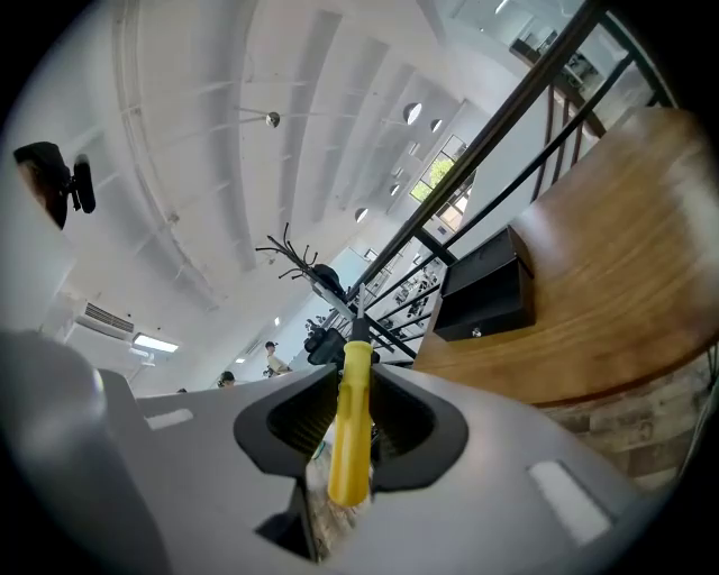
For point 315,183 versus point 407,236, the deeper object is point 315,183.
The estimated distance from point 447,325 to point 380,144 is 5.9 m.
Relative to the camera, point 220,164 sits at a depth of 1.8 m.
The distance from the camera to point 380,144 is 4.3 m.
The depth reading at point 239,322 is 4.5 m.
